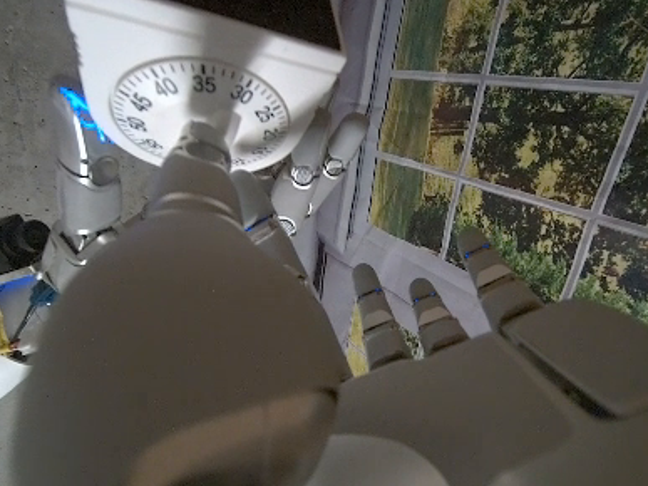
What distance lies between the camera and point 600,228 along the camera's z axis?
1.364ft

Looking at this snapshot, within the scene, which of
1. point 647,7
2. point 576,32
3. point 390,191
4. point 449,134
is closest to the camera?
point 647,7

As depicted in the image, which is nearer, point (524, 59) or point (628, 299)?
point (628, 299)

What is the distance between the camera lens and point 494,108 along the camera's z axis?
517mm

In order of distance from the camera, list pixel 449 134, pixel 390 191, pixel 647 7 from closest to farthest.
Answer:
1. pixel 647 7
2. pixel 449 134
3. pixel 390 191

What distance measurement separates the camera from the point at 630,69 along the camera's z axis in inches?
15.26

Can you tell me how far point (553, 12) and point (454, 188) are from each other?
0.229 meters

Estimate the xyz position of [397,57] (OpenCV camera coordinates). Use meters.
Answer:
(0.130, -0.290, 0.660)

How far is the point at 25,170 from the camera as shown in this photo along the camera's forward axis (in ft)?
2.395

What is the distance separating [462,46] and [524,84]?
11.9 cm

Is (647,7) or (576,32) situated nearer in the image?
(647,7)

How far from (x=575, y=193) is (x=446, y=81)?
25.2 centimetres

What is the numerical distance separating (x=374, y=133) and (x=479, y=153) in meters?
0.232

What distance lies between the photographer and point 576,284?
1.445 ft

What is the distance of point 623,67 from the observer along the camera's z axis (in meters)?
0.392

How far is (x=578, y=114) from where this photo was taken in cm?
43.0

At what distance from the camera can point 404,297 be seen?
68.6cm

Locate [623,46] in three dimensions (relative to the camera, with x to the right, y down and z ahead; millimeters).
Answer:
(321, -193, 391)

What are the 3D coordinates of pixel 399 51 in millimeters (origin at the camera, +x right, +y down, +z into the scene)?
(132, -299, 656)

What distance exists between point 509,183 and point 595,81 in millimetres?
138

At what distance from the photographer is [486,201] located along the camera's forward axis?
0.534 meters

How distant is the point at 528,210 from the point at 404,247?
23.3 cm

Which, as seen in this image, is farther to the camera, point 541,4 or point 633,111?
point 541,4
